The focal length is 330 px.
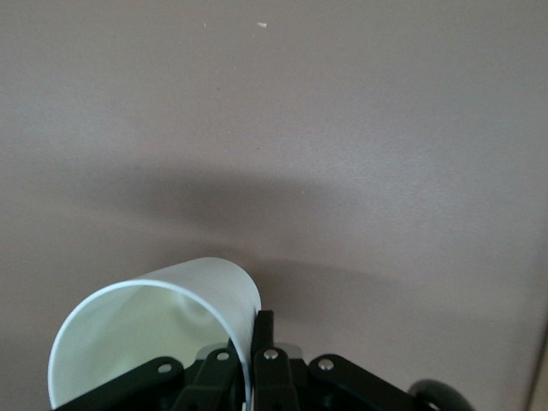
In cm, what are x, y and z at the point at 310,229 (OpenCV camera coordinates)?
(2.3, 1.5, 22.6)

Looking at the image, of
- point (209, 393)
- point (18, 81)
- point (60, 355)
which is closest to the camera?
point (209, 393)

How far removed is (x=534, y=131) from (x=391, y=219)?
0.106 meters

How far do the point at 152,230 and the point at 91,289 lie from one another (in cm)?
6.6

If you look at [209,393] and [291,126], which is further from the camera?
[291,126]

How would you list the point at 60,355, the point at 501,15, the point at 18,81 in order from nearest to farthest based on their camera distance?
the point at 60,355
the point at 501,15
the point at 18,81

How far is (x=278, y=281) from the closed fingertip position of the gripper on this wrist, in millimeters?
68

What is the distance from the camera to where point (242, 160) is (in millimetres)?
227

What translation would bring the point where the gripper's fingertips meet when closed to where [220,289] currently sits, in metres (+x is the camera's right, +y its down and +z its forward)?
(-0.013, -0.024, -0.022)

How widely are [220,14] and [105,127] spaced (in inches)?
4.38

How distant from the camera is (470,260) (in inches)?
8.62

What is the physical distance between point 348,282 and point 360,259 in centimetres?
1.7

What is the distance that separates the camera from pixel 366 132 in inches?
8.63

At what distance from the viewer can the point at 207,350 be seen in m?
0.192

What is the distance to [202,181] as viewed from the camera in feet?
0.754

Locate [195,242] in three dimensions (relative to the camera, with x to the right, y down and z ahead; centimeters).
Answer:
(-5.6, 2.5, 23.3)

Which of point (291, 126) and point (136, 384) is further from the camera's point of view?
point (291, 126)

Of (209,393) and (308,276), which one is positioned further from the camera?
(308,276)

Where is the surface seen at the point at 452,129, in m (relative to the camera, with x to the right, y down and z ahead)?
(0.115, -0.050, 0.215)

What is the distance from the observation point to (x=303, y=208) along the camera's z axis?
0.740 feet

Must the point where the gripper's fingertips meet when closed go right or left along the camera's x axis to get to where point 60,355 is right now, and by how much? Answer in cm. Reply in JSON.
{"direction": "left", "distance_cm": 6.9}

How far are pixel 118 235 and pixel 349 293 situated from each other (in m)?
0.168

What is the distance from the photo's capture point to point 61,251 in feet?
0.793

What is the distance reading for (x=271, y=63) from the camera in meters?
0.221

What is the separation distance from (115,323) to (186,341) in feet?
0.185

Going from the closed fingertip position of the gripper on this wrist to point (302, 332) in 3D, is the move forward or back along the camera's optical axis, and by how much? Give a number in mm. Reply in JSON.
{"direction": "forward", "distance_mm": 67}

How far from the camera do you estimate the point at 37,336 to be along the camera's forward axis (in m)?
0.248
